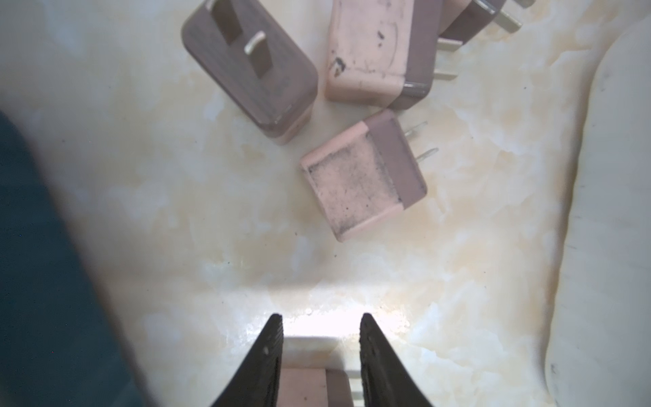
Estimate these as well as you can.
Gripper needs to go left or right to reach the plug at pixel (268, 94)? left
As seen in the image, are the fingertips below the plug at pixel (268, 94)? yes
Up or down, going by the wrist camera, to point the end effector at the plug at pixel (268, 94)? up
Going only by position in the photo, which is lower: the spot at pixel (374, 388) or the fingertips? the spot at pixel (374, 388)
